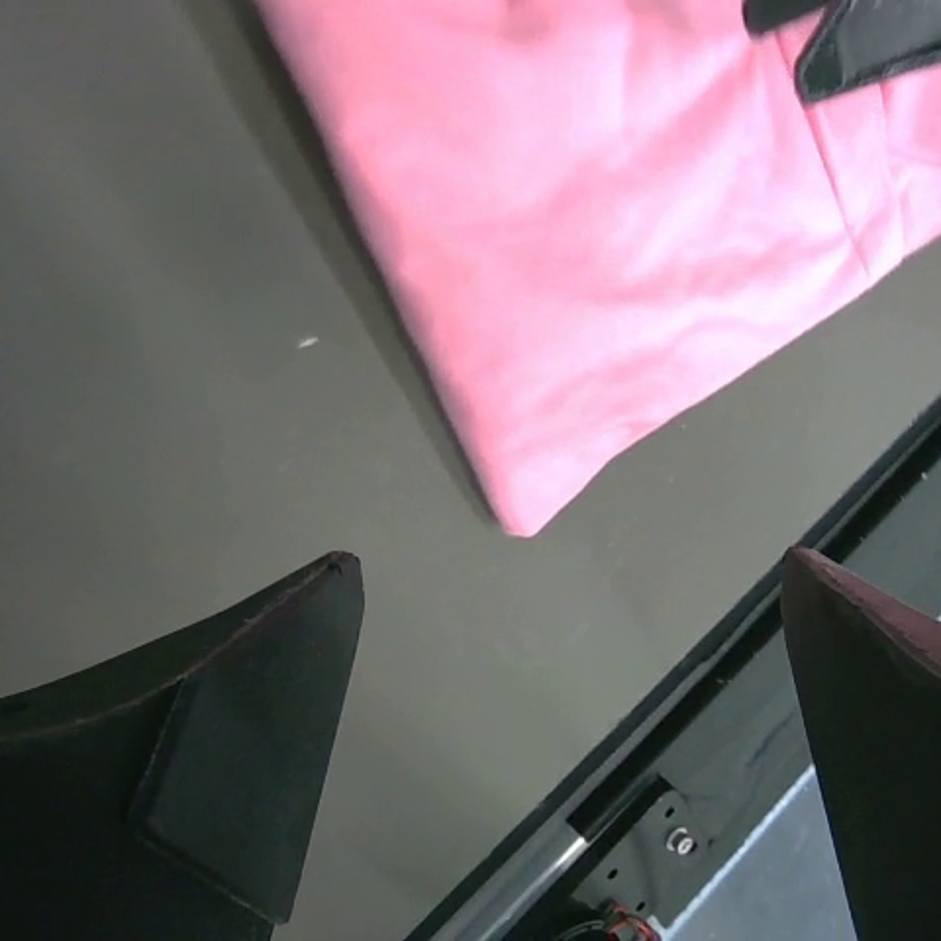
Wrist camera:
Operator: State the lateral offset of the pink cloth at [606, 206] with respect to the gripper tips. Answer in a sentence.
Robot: Compared with the fingertips, the pink cloth sits off to the side by 11 mm to the right.
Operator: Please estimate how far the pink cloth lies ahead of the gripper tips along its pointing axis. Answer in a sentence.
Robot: The forward distance from the fingertips along the tool axis to the pink cloth is 133 mm.
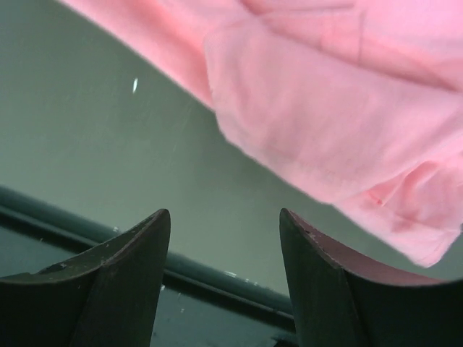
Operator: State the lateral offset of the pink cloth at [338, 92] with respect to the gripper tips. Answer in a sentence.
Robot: Compared with the fingertips, the pink cloth sits off to the side by 67 mm to the right.
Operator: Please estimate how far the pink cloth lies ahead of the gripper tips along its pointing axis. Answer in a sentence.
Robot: The forward distance from the fingertips along the tool axis to the pink cloth is 64 mm.
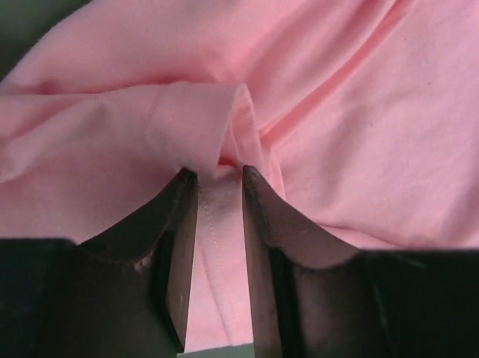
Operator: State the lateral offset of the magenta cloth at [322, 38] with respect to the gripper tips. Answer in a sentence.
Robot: Compared with the fingertips, the magenta cloth sits off to the side by 42 mm to the right.
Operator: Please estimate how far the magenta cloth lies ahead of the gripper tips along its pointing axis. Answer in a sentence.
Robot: The forward distance from the fingertips along the tool axis to the magenta cloth is 45 mm.
